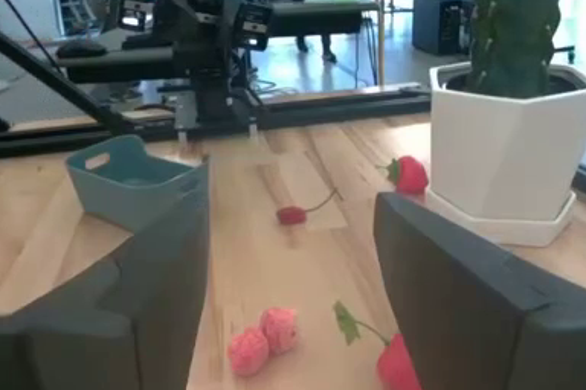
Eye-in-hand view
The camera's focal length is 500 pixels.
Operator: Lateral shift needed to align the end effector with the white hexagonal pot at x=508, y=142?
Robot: 0.193 meters right
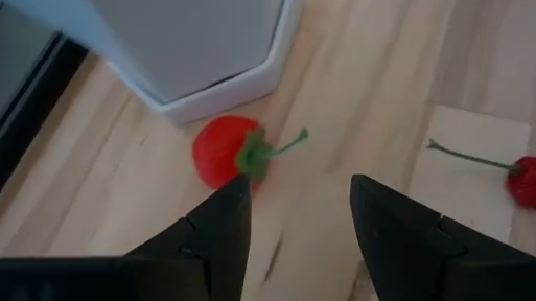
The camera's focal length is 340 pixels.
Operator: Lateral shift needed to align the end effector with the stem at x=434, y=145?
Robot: 0.068 meters right
